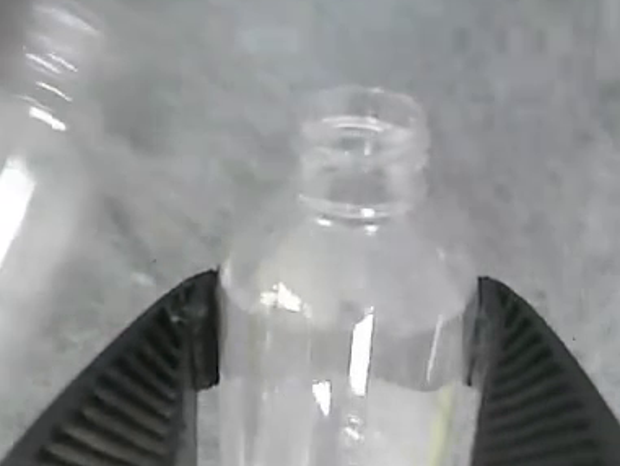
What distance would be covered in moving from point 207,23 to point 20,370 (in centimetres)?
11.5

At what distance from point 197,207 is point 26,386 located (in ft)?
0.248

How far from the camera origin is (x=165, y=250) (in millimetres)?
210

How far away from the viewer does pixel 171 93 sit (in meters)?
0.194

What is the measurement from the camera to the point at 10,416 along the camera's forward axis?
0.748ft

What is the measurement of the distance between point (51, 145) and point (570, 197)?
144 mm

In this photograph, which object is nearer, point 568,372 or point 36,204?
point 568,372

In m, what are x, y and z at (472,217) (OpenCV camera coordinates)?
(0.047, -0.004, 0.208)

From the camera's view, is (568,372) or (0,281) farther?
(0,281)

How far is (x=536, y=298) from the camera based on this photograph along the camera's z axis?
0.717 ft

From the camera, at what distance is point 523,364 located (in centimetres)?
11.0

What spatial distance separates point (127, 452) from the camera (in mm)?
94

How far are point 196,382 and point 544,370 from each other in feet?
0.175

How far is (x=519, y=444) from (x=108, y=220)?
14.2cm

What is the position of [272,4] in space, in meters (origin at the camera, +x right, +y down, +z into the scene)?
(-0.010, -0.059, 0.186)

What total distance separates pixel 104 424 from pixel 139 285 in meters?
0.118

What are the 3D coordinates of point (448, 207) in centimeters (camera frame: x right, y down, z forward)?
(3.9, -0.7, 20.7)

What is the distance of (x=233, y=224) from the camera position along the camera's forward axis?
0.681ft

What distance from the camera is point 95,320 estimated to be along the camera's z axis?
0.217 meters

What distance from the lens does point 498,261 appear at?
214mm
